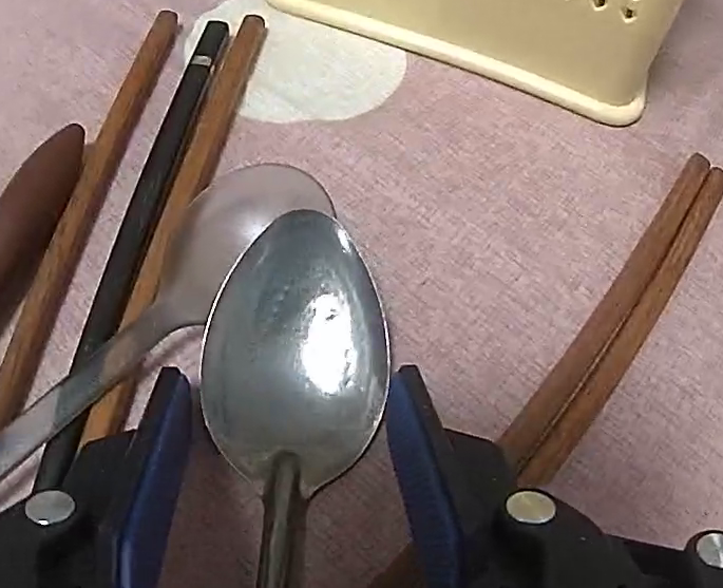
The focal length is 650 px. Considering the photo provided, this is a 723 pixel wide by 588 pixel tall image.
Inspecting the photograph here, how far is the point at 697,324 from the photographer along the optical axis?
0.491ft

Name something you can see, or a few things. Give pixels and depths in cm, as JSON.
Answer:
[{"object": "counter", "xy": [499, 194], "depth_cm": 16.6}, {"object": "steel spoon", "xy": [296, 337], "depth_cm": 12.1}]

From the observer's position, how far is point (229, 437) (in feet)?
0.394

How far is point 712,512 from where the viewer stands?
125 millimetres

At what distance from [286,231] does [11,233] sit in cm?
6.7

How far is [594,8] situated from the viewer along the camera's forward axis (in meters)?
0.159

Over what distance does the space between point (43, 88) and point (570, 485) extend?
18.1 centimetres

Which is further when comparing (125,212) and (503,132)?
(503,132)

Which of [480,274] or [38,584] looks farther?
[480,274]

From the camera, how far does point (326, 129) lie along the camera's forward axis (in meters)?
0.174

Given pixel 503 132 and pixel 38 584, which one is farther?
pixel 503 132

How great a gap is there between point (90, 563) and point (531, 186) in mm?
140

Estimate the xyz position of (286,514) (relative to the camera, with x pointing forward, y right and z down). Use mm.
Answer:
(115, -13, 41)

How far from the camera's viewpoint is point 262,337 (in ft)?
0.395

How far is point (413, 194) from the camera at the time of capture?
0.164 m

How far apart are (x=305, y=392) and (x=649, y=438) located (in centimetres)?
7.8

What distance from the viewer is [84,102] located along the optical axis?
17.2 centimetres

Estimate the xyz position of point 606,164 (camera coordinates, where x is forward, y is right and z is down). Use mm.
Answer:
(177, 72, -36)
